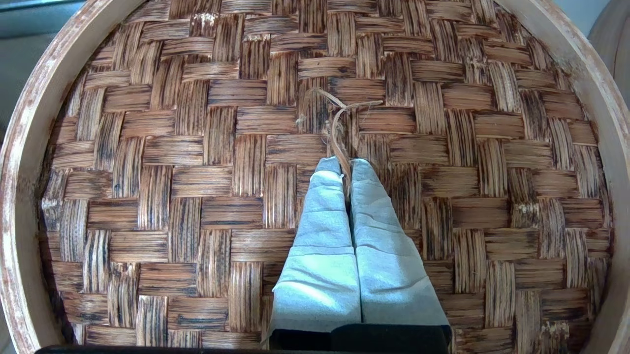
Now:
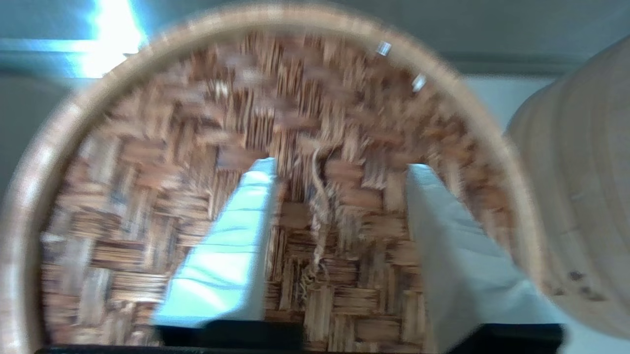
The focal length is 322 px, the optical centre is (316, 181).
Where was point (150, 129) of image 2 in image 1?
[134, 74]
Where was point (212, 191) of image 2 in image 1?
[205, 132]
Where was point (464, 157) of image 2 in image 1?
[519, 58]
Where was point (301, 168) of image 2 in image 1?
[306, 92]
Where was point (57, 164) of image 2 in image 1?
[44, 122]
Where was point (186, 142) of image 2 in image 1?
[173, 83]
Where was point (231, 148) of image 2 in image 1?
[223, 81]
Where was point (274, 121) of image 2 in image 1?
[271, 45]
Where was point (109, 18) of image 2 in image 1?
out of view
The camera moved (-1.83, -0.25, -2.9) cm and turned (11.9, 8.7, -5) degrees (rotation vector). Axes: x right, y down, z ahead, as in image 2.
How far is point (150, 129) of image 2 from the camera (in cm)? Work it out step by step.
Match in image 1: (134, 74)
Lens distortion: small
With the camera's turn undone = (134, 74) rotated by (-11.9, -8.7, 5) degrees = (83, 119)
Disparity in x = 83 - 150 = -67 px
Pixels from centre = 83 - 316 = -233 px
Depth = (focal length * move right - pixels from centre * move ahead) / disparity = (322 * (-1.83) - (-233) * (-2.9)) / (-67) = (-589.26 - 675.7) / (-67) = -1264.96 / (-67) = 18.9 cm
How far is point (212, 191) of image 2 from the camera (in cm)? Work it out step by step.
Match in image 1: (205, 132)
Lens distortion: small
With the camera's turn undone = (205, 132) rotated by (-11.9, -8.7, 5) degrees = (151, 186)
Disparity in x = 151 - 212 = -61 px
Pixels from centre = 151 - 316 = -165 px
Depth = (focal length * move right - pixels from centre * move ahead) / disparity = (322 * (-1.83) - (-165) * (-2.9)) / (-61) = (-589.26 - 478.5) / (-61) = -1067.76 / (-61) = 17.5 cm
